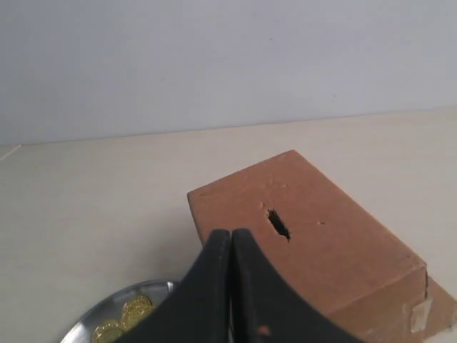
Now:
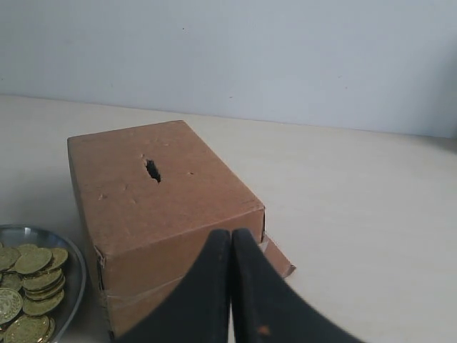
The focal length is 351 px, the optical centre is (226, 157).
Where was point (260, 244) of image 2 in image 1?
[422, 302]
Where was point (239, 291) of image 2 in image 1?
on the gripper
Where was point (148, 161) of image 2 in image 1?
[270, 211]
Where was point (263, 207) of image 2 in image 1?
[423, 264]
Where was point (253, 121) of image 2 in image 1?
[365, 116]
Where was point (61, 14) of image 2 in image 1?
[153, 55]
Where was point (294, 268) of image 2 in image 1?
out of view
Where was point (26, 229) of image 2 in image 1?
[169, 283]
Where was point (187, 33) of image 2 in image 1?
[275, 41]
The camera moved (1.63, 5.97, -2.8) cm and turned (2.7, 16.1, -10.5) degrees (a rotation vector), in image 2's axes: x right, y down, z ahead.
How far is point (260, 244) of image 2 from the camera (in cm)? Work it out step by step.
Same point in image 1: (422, 302)
Lens distortion: small
Without the rotation = (422, 302) rotated by (-2.7, -16.1, 10.5) degrees = (283, 329)
Parallax in y = 329 − 244 = 85 px
Pixels from centre = 329 − 157 = 172 px
Depth = (focal length × move down − pixels from centre × move ahead) ÷ parallax = (351 × 5.97 − 172 × (-2.8)) ÷ 85 = (2095.47 − (-481.6)) ÷ 85 = 2577.07 ÷ 85 = 30.3 cm
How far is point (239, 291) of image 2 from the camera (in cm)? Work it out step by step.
Same point in image 1: it moves with the camera, so can't triangulate
Estimated depth ≈ 8.7 cm
